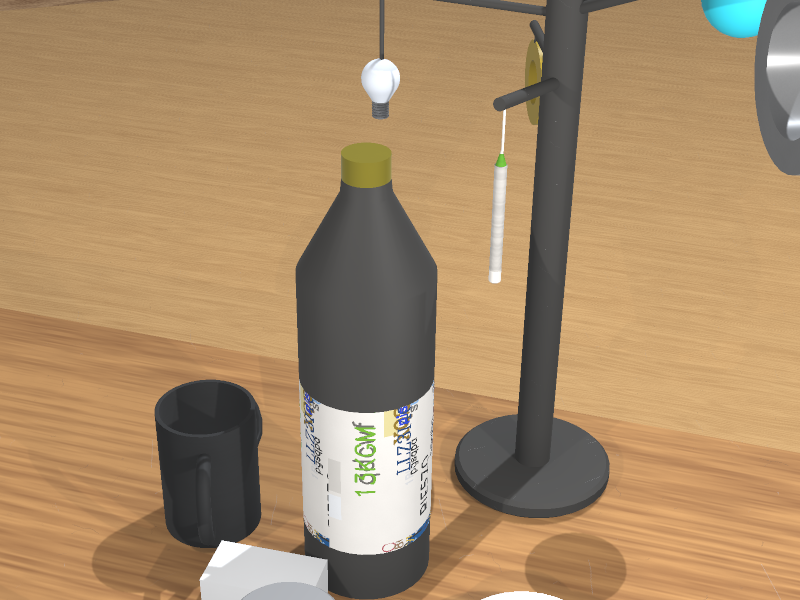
The bulb at pixel (x=380, y=85) sits 0.858 meters from the camera.
Along the camera's viewing axis, pixel (x=91, y=21) is 3.913 meters out.
As the crow flies, the bulb at pixel (x=380, y=85) to pixel (x=503, y=390) is 1.421 meters.
The camera sees the mug at pixel (x=209, y=462) at a depth of 0.876 meters.
Measured in 3D, the distance from pixel (x=276, y=430) to the pen at pixel (x=497, y=219) is 0.328 meters.
A string stretched from the mug at pixel (x=209, y=462) to pixel (x=481, y=22) would measure 3.237 meters.
From the viewpoint of this photo, pixel (x=59, y=306) is 2.462 meters away.
